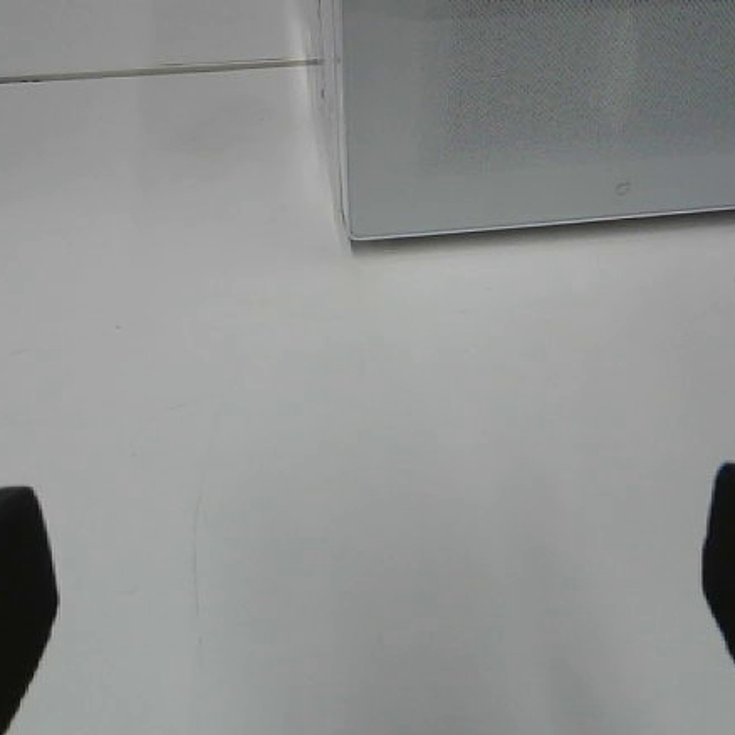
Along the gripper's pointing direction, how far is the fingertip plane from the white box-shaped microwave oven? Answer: Along the gripper's pointing direction, the white box-shaped microwave oven lies ahead of the fingertips by 15.5 inches.
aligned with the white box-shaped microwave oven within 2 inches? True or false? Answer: False.
